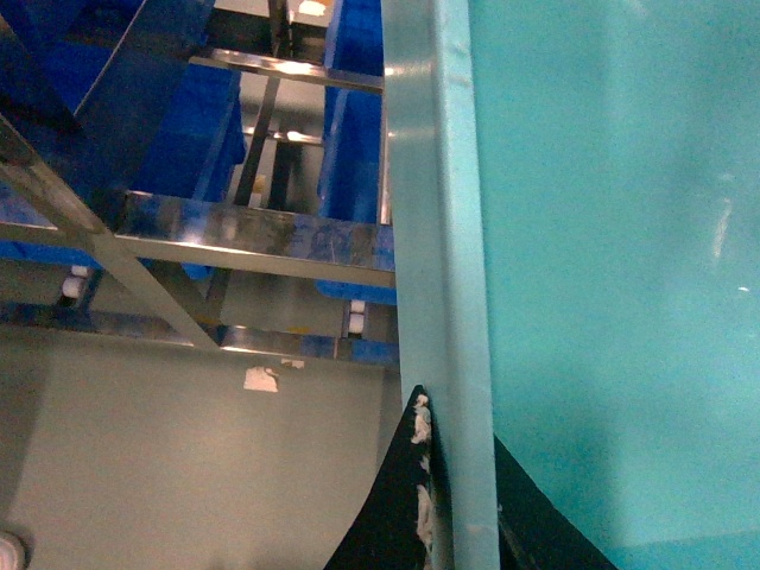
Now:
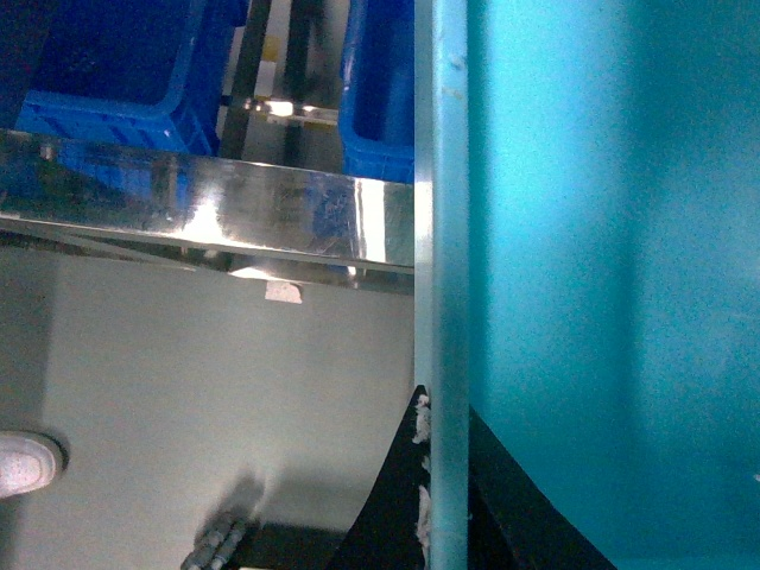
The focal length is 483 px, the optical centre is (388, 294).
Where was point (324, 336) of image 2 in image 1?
[296, 421]
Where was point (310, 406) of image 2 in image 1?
[282, 489]
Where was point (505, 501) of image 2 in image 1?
on the gripper
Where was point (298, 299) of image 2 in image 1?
[274, 388]
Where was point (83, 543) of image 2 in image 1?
out of view
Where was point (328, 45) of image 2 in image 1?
[303, 182]
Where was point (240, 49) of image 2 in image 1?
[239, 181]
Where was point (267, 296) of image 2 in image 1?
[245, 386]
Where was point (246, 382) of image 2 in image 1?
[221, 468]
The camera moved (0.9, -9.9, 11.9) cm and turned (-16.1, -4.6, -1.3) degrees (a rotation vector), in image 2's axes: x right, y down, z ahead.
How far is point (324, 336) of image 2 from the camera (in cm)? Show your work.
Match in image 1: (296, 421)
Lens distortion: small
Without the rotation = (296, 421) rotated by (16.1, 4.6, 1.3) degrees = (337, 280)
Disparity in y = 280 - 336 = -56 px
Pixels from centre = 280 - 294 = -14 px
Depth = (focal length · move down - pixels from centre · move ahead) / disparity = (483 · (-9.9) - (-14) · 11.9) / (-56) = (-4781.7 - (-166.6)) / (-56) = -4615.1 / (-56) = 82.4 cm
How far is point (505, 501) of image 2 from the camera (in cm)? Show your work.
Match in image 1: it moves with the camera, so can't triangulate
Estimated depth ≈ 6.7 cm
